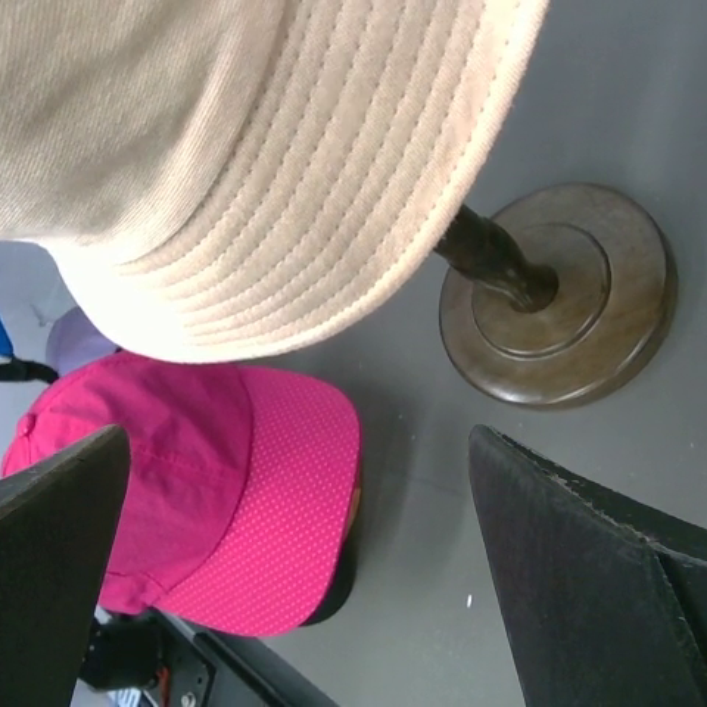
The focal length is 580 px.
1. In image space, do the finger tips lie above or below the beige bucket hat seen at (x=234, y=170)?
below
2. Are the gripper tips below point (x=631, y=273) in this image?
yes
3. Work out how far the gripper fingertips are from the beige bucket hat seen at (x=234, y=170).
around 0.067 m
